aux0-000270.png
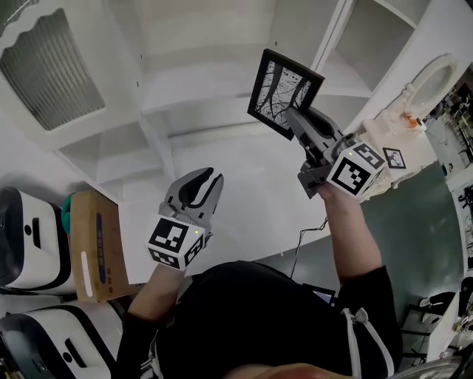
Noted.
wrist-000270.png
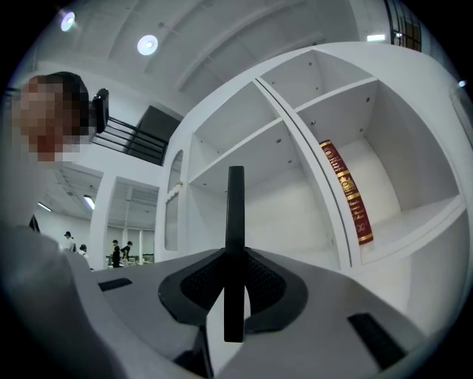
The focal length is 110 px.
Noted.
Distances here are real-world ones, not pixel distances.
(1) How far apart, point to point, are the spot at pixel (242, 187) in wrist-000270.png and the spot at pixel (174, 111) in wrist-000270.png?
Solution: 419.4 centimeters
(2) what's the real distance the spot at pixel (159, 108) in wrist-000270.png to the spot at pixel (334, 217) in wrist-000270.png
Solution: 444.3 centimeters
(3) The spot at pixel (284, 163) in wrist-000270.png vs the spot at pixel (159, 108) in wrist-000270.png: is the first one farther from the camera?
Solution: No
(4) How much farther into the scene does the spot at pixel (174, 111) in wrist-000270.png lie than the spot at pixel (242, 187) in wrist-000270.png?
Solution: 267.3 centimeters
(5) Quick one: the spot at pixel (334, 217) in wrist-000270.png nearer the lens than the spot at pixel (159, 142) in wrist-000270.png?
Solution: Yes
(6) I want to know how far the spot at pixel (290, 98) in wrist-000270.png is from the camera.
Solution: 40.0 centimeters
